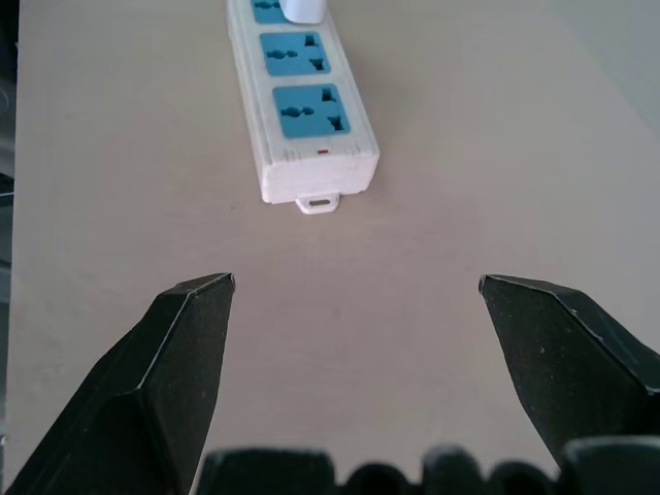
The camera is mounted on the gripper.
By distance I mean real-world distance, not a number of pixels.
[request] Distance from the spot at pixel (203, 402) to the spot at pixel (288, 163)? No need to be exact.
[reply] 13 cm
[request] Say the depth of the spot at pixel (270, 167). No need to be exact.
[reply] 19 cm
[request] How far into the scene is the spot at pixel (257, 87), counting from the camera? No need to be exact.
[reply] 20 cm
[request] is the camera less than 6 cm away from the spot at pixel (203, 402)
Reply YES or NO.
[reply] NO
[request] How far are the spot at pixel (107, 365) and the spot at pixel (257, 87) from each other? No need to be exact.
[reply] 17 cm
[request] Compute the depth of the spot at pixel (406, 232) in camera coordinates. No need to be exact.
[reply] 23 cm
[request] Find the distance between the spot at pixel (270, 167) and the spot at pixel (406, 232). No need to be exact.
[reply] 9 cm
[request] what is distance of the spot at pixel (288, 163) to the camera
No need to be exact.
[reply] 19 cm
